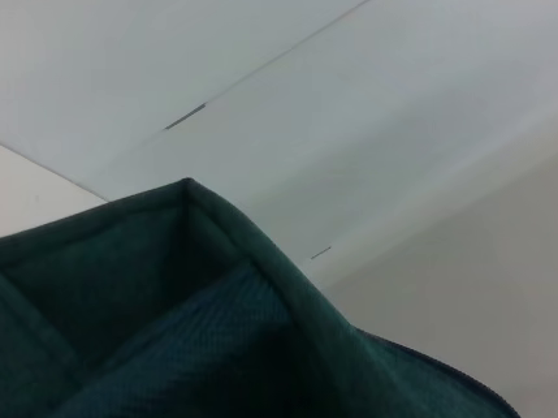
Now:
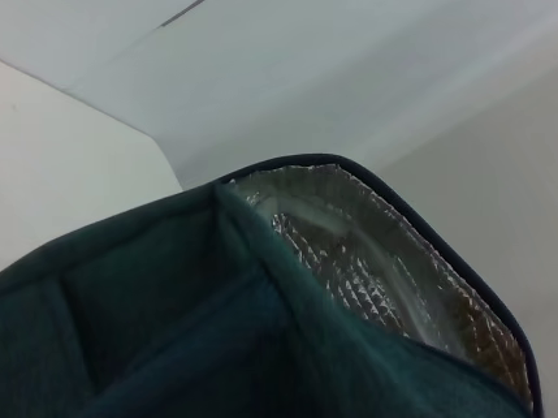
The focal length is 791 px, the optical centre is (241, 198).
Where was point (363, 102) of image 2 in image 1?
[351, 197]
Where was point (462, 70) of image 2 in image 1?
[443, 170]
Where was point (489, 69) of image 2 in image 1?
[469, 169]
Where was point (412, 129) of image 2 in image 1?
[400, 224]
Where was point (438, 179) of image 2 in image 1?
[427, 271]
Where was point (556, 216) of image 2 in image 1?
[540, 309]
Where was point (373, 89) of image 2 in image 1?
[360, 185]
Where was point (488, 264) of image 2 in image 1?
[476, 356]
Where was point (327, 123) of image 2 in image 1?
[317, 216]
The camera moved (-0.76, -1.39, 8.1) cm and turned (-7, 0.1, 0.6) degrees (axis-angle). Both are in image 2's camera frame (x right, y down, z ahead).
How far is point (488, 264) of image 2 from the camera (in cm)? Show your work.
Match in image 1: (476, 356)
Lens distortion: small
Corrected for the turn = (476, 356) rotated by (7, -0.1, -0.6) degrees = (472, 255)
Disparity in x = 472 − 488 = -16 px
Pixels from centre = 472 − 241 = 231 px
Depth = (focal length × move right − pixels from centre × move ahead) ÷ disparity = (791 × (-0.76) − 231 × 8.1) ÷ (-16) = (-601.16 − 1871.1) ÷ (-16) = -2472.26 ÷ (-16) = 154.5 cm
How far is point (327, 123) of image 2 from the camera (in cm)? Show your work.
Match in image 1: (317, 216)
Lens distortion: small
Corrected for the turn = (317, 216) rotated by (7, -0.1, -0.6) degrees = (316, 118)
Disparity in x = 316 − 327 = -11 px
Pixels from centre = 316 − 241 = 75 px
Depth = (focal length × move right − pixels from centre × move ahead) ÷ disparity = (791 × (-0.76) − 75 × 8.1) ÷ (-11) = (-601.16 − 607.5) ÷ (-11) = -1208.66 ÷ (-11) = 109.9 cm
